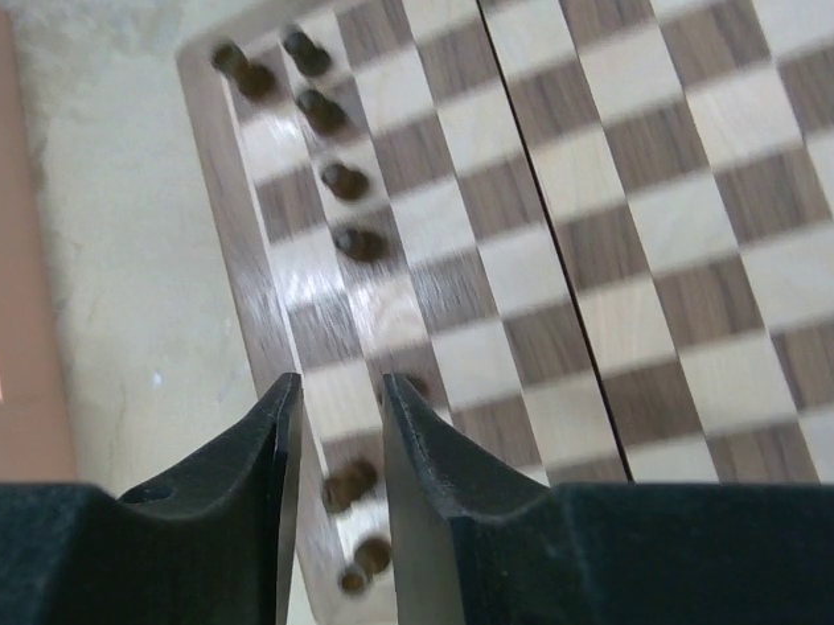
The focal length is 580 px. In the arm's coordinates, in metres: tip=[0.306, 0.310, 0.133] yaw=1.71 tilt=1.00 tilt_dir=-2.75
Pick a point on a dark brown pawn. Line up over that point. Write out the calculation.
Dark brown pawn: pixel (253, 78)
Going straight down, the gripper lands at: (428, 373)
Gap right in the picture ≈ -0.075 m
Gap up in the picture ≈ 0.131 m
Picture right, in the arm's axes = (cos(yaw), sin(yaw)) = (cos(1.71), sin(1.71)) = (-0.139, 0.990)
Picture up, in the arm's axes = (-sin(yaw), cos(yaw)) = (-0.990, -0.139)
Move = gap right · picture right + gap up · picture up = -0.075 · (-0.139, 0.990) + 0.131 · (-0.990, -0.139) = (-0.119, -0.092) m
New position = tip + move = (0.306, 0.310) + (-0.119, -0.092) = (0.187, 0.218) m
Distance to move = √((-0.119)² + (-0.092)²) = 0.150 m
Lined up to begin with (within 0.02 m)? 0.150 ≥ 0.02, so no
